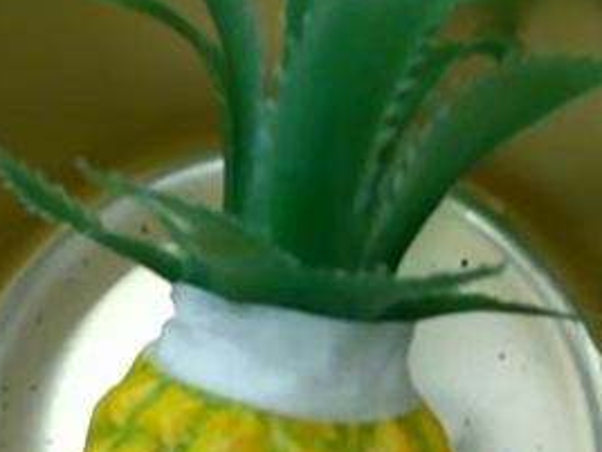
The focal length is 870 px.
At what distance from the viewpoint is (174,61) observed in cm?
14.9

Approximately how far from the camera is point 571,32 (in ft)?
0.37

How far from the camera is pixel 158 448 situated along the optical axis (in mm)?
97

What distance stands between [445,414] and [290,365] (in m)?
0.07

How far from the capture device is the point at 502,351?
161mm

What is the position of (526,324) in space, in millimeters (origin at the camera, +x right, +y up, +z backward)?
(43, -19, -162)

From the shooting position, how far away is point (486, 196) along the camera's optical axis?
0.537 ft

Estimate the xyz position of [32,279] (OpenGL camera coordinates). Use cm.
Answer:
(-5.1, -1.0, -16.8)

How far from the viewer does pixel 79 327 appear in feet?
0.55

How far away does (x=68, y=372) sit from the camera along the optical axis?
0.17 metres

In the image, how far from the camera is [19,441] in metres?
0.16

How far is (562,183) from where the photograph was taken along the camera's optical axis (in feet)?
0.47

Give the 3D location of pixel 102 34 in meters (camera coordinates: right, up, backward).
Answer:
(-0.030, 0.029, -0.137)
